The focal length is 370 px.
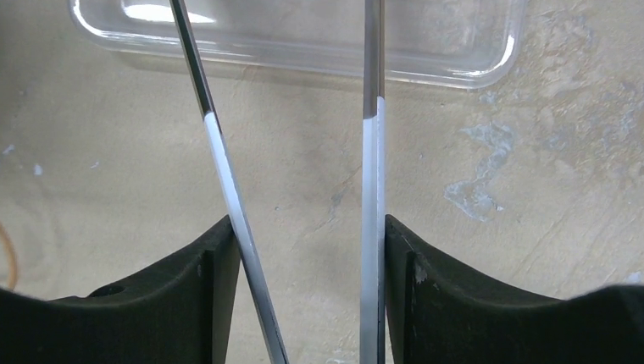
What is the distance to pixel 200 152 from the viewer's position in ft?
0.73

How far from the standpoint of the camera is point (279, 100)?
21.8 cm

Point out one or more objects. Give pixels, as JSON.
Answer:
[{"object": "clear plastic tray", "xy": [304, 26]}]

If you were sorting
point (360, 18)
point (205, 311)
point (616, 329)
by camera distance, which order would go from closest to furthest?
point (616, 329) → point (205, 311) → point (360, 18)

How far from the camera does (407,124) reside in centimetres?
21.8

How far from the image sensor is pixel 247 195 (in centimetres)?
22.4

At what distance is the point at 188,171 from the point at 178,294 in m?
0.16

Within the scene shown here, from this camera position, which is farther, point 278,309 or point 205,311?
point 278,309

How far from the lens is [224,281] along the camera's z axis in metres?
0.11

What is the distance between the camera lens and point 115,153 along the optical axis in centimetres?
22.2

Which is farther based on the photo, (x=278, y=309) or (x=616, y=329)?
(x=278, y=309)

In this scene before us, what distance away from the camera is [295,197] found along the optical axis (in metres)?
0.22

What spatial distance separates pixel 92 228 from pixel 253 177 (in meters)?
0.11

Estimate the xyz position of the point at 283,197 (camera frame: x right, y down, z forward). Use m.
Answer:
(-0.024, 0.010, 0.224)

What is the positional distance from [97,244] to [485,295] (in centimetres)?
23.6

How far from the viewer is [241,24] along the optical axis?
213mm

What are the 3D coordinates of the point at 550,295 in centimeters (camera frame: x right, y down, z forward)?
(14.2, 7.0, 22.8)

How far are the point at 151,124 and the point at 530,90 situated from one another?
0.743ft
